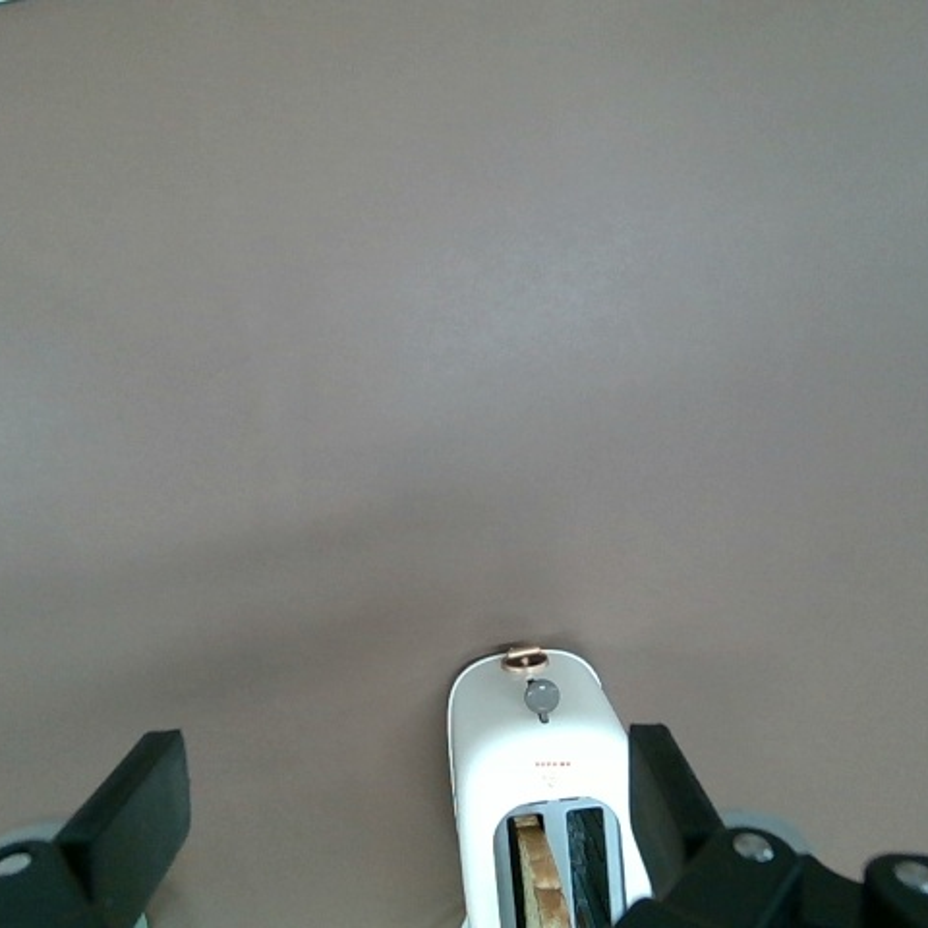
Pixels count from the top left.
So is the toaster seen at (540, 776) left of the fingers, or right of them? Use a full sentence.
Relative to the gripper, the toaster seen at (540, 776) is on the right.
What's the along-axis gap between the gripper tips and the toaster seen at (540, 776)? Use a full sentence.
In the pointing direction, the distance still to close between the jaws and the toaster seen at (540, 776) is 0.329 metres.
